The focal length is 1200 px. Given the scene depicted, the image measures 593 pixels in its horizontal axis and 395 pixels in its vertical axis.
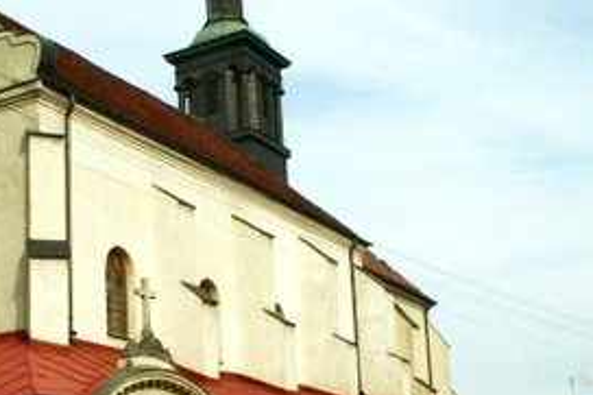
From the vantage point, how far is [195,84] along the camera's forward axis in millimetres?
43384

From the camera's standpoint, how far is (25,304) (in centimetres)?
2237

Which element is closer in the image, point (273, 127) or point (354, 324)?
point (354, 324)

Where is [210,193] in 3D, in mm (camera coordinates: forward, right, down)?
(29938, -2153, -114)

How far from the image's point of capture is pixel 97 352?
915 inches

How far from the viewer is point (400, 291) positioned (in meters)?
44.1

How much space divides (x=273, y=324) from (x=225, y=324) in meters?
1.51

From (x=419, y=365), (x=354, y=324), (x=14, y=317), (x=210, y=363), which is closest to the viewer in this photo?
(x=14, y=317)

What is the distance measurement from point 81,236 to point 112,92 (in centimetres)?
655

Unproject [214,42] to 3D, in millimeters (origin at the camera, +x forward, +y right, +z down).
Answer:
(42896, -2925, -5497)

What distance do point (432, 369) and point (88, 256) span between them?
23.0 metres

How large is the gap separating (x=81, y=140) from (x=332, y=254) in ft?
44.9

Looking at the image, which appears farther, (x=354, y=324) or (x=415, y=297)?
(x=415, y=297)

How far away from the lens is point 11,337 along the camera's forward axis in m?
22.4

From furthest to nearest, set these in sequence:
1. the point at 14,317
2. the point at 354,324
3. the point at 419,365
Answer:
the point at 419,365
the point at 354,324
the point at 14,317

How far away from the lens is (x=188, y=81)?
143 feet

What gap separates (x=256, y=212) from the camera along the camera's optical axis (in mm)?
32285

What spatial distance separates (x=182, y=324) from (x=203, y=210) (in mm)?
3806

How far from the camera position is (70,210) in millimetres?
23865

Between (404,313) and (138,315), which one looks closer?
(138,315)

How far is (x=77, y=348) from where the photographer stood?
22.9 meters

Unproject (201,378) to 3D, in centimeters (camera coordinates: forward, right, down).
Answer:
(2646, -210, 403)

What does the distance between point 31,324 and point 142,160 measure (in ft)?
19.4
